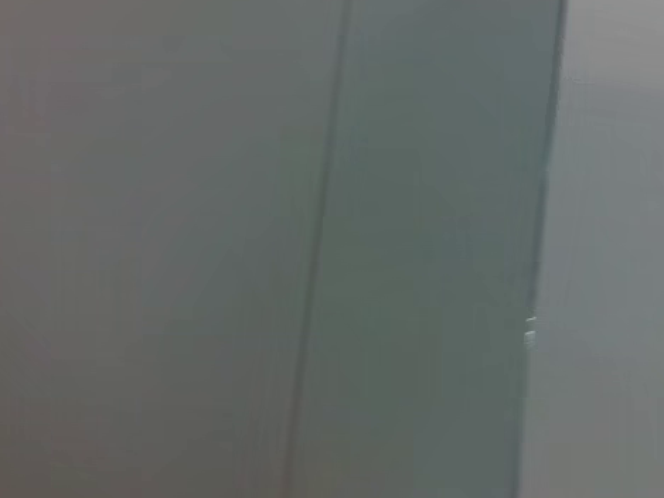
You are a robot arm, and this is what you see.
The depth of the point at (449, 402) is 810 millimeters.
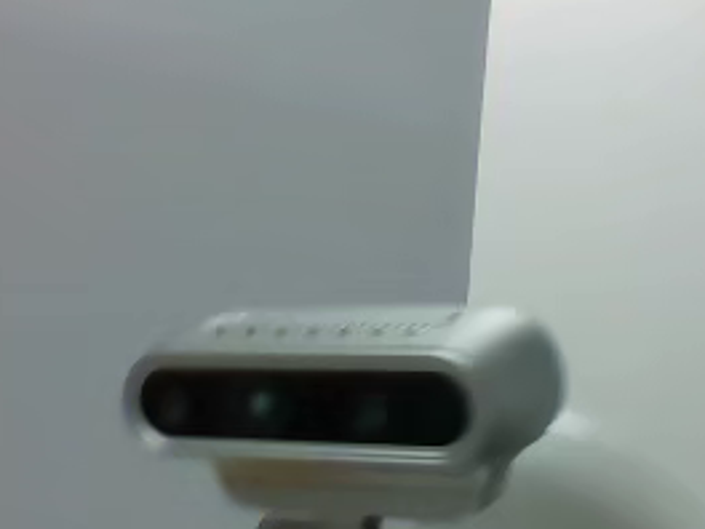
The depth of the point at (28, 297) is 927 millimeters.
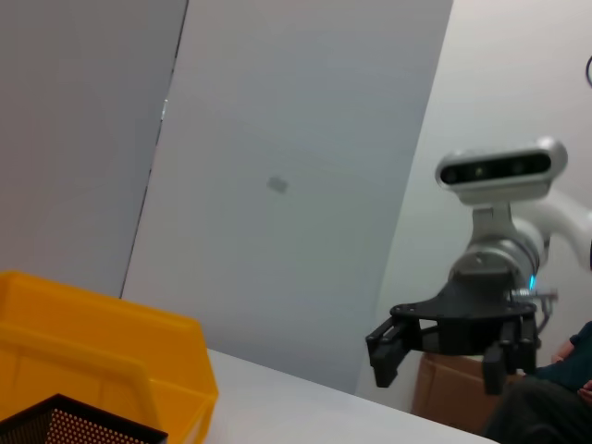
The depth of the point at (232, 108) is 877 millimeters.
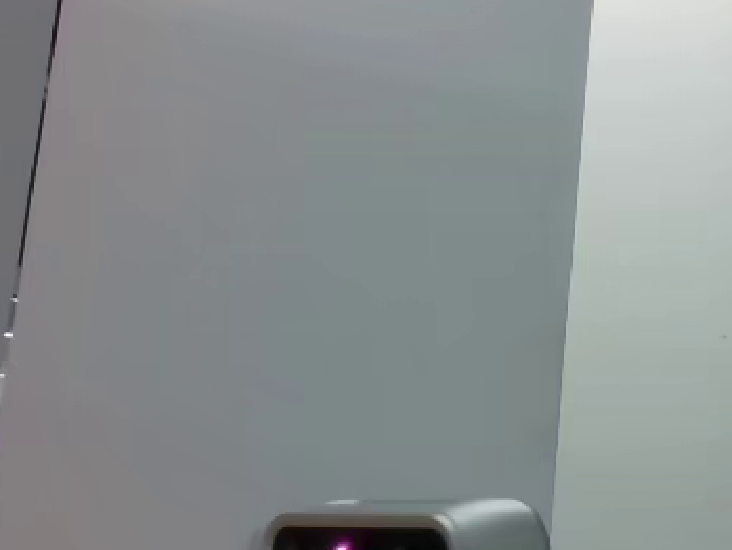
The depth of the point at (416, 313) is 923 millimeters.
